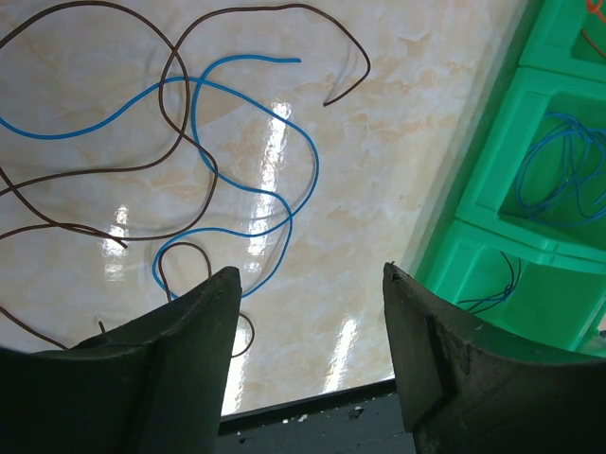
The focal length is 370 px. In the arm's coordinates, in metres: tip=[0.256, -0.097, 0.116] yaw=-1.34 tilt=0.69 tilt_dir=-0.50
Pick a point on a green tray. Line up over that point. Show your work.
Green tray: at (556, 47)
Spot straight below the gripper: (233, 205)
Gap right in the picture ≈ 0.230 m
Gap up in the picture ≈ 0.092 m
Picture right, in the arm's axes = (cos(yaw), sin(yaw)) = (cos(-1.34), sin(-1.34)) = (0.229, -0.973)
Picture up, in the arm's axes = (-sin(yaw), cos(yaw)) = (0.973, 0.229)
Move = gap right × picture right + gap up × picture up = 0.230 × (0.229, -0.973) + 0.092 × (0.973, 0.229) = (0.142, -0.203) m
Target = tip + move = (0.256, -0.097) + (0.142, -0.203) = (0.398, -0.300) m
Distance to move = √(0.142² + (-0.203)²) = 0.248 m
Already lined up (within 0.02 m)? 0.248 ≥ 0.02, so no
